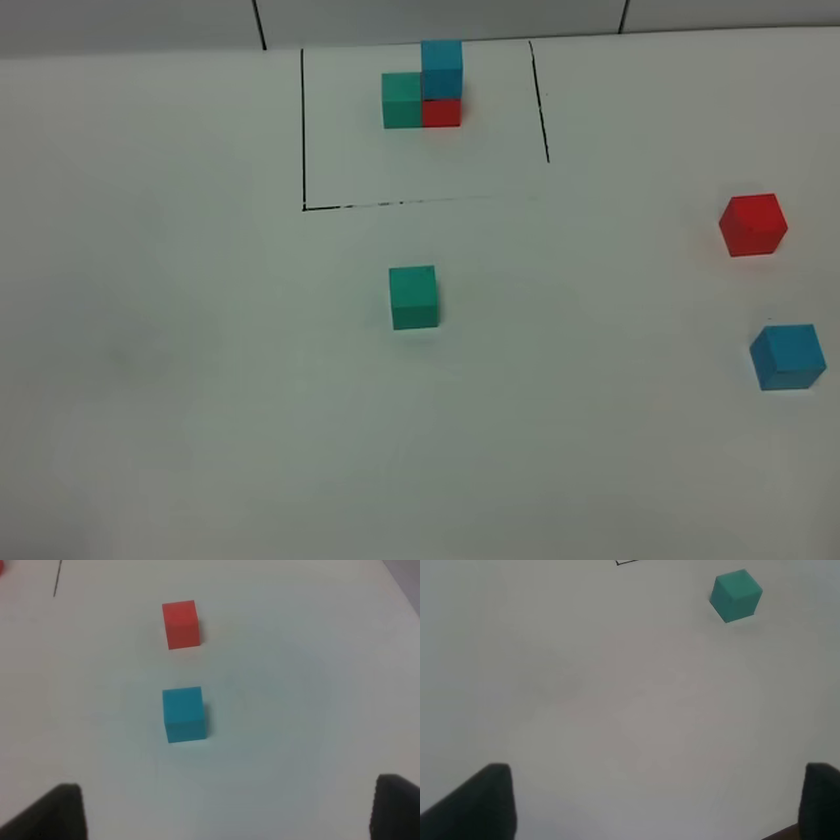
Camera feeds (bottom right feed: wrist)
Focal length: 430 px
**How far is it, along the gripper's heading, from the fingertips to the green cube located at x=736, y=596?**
About 373 mm

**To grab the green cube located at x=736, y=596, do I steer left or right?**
Right

